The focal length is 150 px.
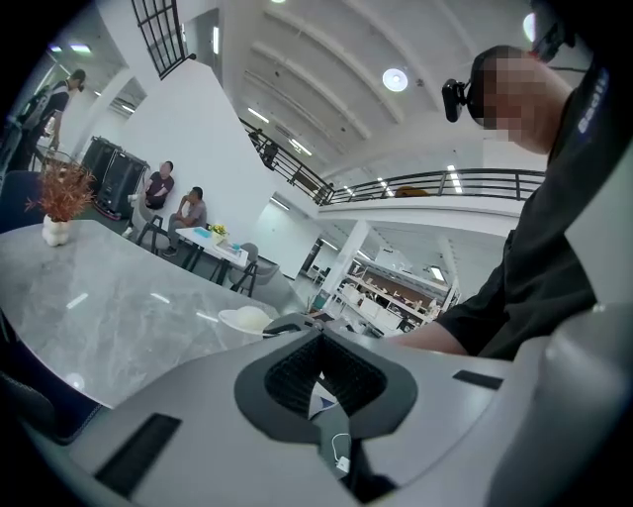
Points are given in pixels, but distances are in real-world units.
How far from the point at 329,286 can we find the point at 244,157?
317.0cm

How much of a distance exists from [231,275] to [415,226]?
9.476 feet

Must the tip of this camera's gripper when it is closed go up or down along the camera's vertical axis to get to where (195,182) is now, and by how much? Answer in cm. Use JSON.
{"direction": "up", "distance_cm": 138.5}

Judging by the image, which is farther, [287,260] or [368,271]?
[287,260]

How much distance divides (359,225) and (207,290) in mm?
3094

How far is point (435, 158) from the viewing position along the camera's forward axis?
348.7cm

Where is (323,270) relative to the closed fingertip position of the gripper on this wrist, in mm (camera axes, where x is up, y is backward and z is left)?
(-584, -5775, -204)

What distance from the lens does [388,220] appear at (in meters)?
2.672

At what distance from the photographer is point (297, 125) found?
4.949 meters

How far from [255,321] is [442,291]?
2.079 meters

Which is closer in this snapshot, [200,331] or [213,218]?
[200,331]

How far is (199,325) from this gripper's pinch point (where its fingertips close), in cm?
49.9

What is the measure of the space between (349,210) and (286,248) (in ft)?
9.931

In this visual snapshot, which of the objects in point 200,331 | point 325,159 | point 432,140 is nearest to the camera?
point 200,331

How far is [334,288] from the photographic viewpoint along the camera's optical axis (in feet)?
10.142

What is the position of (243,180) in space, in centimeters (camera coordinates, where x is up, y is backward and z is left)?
(148.4, -262.1, 149.5)

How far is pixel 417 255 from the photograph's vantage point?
3.768m

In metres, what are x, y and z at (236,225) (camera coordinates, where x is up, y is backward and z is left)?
(0.604, -2.793, 1.668)

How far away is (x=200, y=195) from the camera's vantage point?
6.309 feet

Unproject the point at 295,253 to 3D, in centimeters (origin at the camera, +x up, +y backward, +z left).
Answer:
(7.3, -597.1, 94.5)

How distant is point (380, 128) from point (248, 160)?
462.8 centimetres

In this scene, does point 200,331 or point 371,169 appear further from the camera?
point 371,169

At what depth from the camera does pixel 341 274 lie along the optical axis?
308.7 cm

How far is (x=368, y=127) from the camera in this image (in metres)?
4.265

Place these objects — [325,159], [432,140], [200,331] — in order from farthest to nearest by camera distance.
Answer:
[325,159] → [432,140] → [200,331]

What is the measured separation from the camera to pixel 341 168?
5.359 m

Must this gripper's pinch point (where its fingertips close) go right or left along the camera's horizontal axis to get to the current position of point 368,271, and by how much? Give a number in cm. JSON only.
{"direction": "right", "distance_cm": 117.4}
